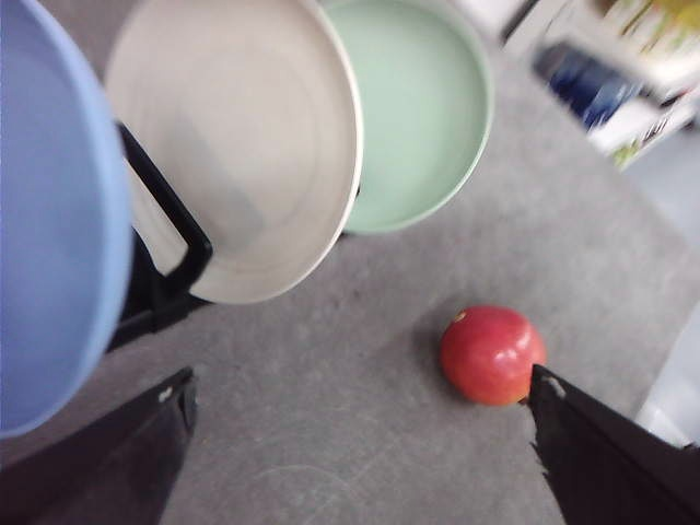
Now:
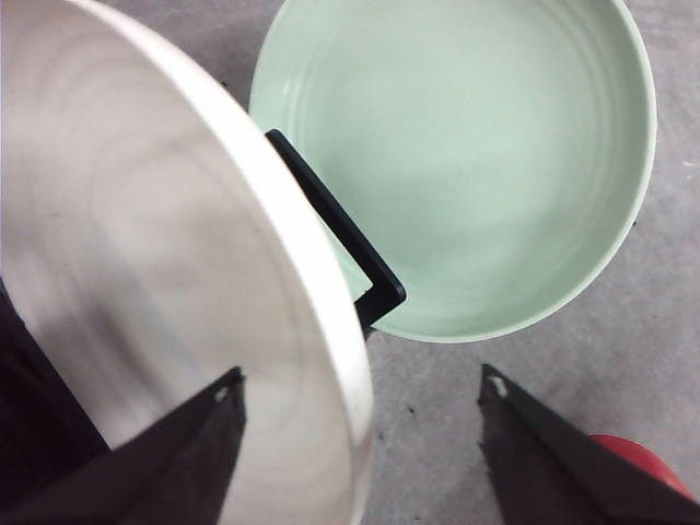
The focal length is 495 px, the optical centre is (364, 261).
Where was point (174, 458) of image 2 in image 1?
on the gripper
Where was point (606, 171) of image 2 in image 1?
[472, 120]
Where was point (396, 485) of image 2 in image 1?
[346, 333]
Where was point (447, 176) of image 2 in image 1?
[384, 133]
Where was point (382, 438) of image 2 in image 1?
[337, 305]
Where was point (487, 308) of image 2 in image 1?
[408, 209]
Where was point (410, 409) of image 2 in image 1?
[356, 293]
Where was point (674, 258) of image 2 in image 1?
[529, 242]
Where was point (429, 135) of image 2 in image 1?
[373, 109]
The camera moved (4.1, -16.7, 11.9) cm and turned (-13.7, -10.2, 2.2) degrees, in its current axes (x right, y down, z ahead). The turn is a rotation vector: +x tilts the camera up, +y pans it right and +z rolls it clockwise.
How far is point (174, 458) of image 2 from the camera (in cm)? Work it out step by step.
In image 1: it moves with the camera, so can't triangulate
Depth ≈ 8.4 cm
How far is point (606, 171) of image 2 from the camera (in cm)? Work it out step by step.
In image 1: (472, 120)
Lens distortion: small
With the camera's turn undone = (472, 120) rotated by (13.7, 10.2, -2.2) degrees = (579, -41)
Parallax in y = -41 - 171 = -212 px
Pixels from centre = -41 - 261 = -302 px
Depth = (focal length * move down - pixels from centre * move ahead) / parallax = (495 * (-16.7) - (-302) * 11.9) / (-212) = (-8266.5 - (-3593.8)) / (-212) = -4672.7 / (-212) = 22.0 cm
